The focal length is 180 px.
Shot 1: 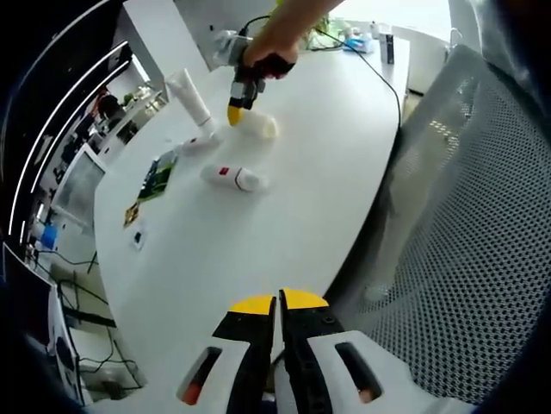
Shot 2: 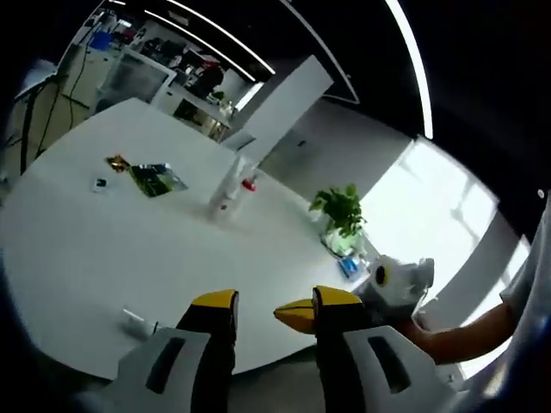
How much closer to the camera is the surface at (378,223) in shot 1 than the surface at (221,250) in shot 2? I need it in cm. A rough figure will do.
20 cm.

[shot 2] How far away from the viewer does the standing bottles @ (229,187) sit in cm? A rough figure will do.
44 cm.

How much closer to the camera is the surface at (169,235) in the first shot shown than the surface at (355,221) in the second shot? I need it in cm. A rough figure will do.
83 cm.

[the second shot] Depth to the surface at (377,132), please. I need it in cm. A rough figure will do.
259 cm.

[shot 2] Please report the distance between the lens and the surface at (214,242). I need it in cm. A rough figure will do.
40 cm.

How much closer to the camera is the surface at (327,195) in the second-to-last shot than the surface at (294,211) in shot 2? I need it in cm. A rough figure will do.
88 cm.

